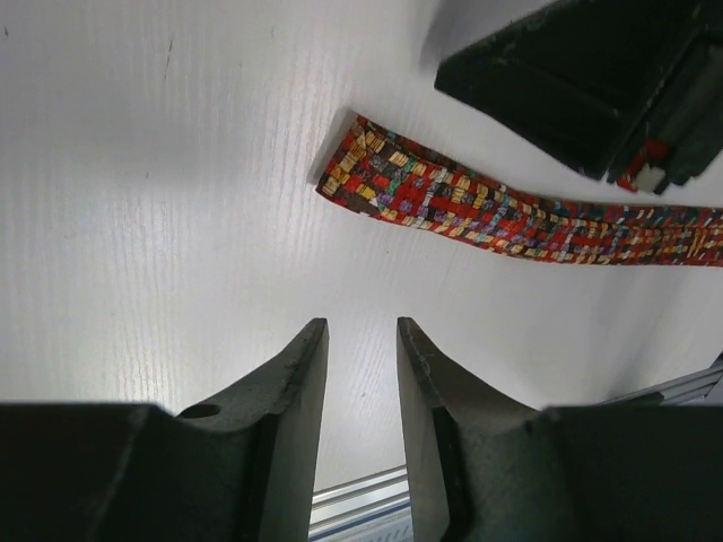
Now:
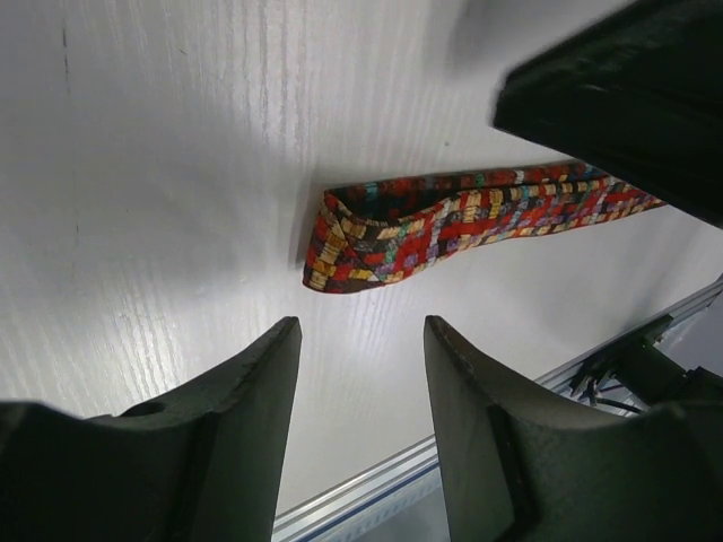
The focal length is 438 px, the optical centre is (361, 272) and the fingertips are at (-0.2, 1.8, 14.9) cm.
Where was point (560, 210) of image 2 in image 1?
[533, 234]
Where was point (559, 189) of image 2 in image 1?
[534, 211]
